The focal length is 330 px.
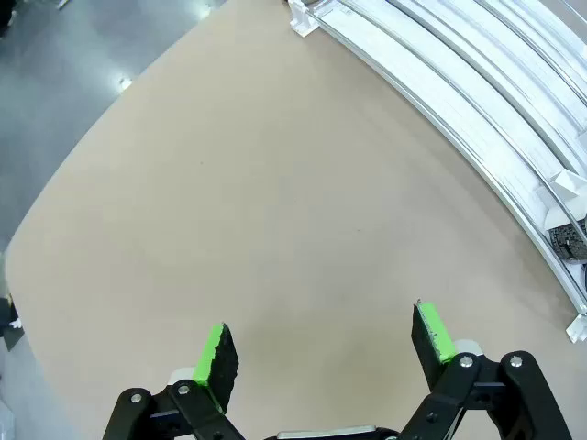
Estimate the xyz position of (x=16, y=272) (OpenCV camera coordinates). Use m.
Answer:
(-0.368, 0.065, 0.328)

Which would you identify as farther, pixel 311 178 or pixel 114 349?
pixel 114 349

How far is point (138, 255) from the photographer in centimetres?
28.4

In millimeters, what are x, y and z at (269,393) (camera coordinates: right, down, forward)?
(-19, 138, 246)

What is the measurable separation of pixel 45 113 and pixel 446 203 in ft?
7.453

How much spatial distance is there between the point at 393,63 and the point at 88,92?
73.73 inches

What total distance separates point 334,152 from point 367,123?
0.119 ft

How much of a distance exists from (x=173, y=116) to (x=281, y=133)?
11.0 centimetres

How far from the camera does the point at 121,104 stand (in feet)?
1.016

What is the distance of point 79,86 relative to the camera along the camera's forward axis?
154.8 centimetres

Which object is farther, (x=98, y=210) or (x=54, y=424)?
(x=54, y=424)

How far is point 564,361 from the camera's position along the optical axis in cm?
19.6

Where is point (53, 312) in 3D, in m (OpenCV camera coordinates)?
(-0.277, 0.102, 0.305)

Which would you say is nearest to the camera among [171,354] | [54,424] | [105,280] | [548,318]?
[548,318]

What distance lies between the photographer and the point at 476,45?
0.769 ft

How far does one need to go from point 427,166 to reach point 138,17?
199.0 centimetres

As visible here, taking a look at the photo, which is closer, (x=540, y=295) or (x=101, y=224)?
(x=540, y=295)

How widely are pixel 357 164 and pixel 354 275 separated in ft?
0.279

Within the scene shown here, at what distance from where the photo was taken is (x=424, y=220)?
0.776ft

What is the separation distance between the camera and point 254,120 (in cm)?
27.3

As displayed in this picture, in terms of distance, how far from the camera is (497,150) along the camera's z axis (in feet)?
0.729

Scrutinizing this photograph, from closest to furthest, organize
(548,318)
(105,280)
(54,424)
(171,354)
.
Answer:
1. (548,318)
2. (171,354)
3. (105,280)
4. (54,424)

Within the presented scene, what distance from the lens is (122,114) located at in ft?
1.009
